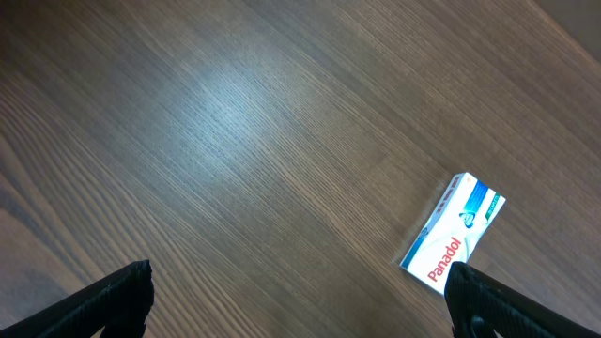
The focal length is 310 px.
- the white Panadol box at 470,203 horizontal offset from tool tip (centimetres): 17.4 to the right
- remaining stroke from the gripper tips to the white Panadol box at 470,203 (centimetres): 19.3
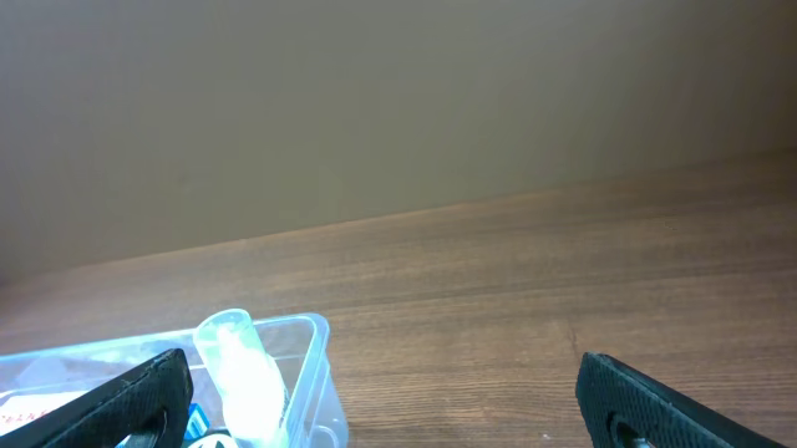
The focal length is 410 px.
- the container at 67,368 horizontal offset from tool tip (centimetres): 26.0 to the left
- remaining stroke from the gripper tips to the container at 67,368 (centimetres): 16.6
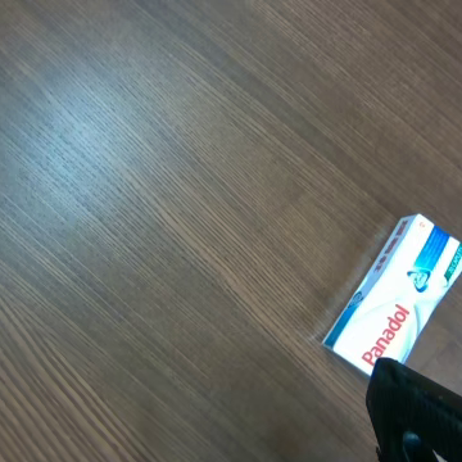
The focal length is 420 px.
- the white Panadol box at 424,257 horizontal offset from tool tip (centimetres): 18.5 to the right
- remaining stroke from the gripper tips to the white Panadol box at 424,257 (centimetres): 19.1
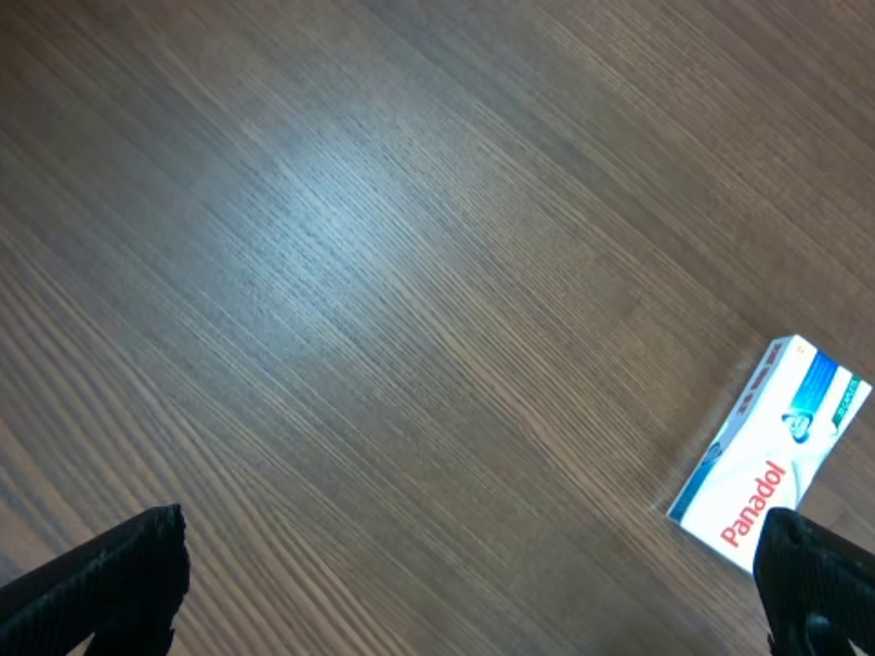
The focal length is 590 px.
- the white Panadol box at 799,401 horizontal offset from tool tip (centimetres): 17.1 to the right
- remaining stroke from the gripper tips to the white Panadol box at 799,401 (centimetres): 19.0
